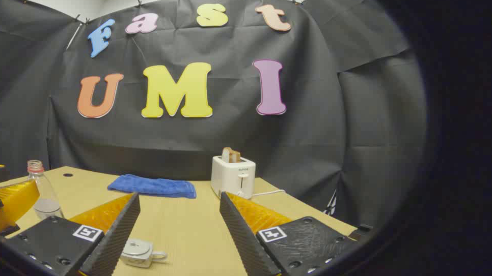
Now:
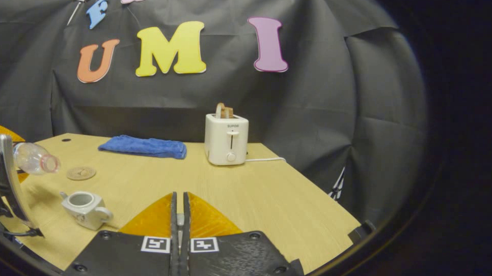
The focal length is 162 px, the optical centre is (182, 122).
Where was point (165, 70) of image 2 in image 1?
[172, 113]
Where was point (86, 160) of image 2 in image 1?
[99, 201]
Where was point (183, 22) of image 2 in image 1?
[191, 63]
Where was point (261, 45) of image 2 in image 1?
[263, 89]
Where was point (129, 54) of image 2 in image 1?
[134, 92]
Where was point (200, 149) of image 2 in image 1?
[207, 187]
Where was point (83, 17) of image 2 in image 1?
[84, 42]
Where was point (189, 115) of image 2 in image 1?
[193, 156]
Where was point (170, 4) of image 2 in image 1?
[177, 40]
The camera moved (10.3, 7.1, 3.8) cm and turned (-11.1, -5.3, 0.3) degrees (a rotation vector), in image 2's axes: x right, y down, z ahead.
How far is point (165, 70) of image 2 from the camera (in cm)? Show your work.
In image 1: (172, 113)
Lens distortion: too large to triangulate
Depth by eye ≈ 73.6 cm
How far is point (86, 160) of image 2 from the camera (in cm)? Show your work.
In image 1: (99, 201)
Lens distortion: too large to triangulate
Depth by eye ≈ 49.3 cm
